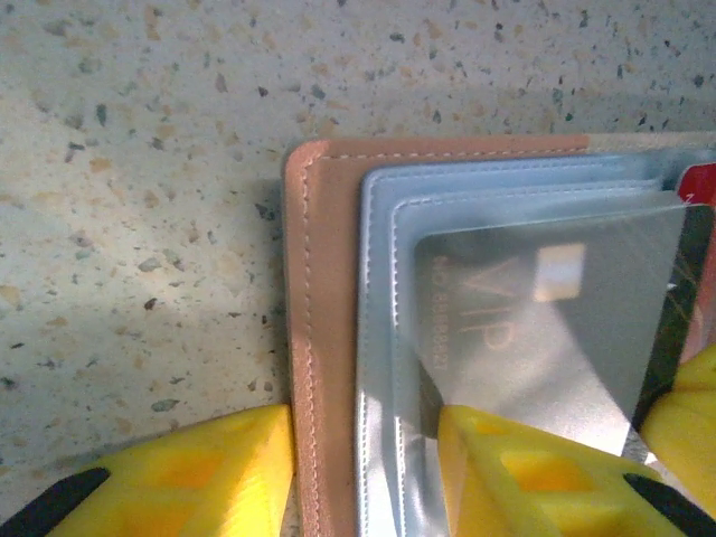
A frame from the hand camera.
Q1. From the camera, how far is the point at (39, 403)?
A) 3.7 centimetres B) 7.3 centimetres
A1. B

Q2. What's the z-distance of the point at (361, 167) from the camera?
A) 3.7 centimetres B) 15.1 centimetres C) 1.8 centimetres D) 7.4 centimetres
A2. D

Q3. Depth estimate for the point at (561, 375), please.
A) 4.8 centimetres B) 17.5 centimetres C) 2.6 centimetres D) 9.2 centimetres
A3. D

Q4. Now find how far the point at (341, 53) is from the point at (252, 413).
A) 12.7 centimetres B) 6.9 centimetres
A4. B

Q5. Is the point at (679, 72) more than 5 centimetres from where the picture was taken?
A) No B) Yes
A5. B

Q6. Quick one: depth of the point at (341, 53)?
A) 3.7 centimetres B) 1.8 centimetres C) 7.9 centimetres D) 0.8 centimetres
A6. C

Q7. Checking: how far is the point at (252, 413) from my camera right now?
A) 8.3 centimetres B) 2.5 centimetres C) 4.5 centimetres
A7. A

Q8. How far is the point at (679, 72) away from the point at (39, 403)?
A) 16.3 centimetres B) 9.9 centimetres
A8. A

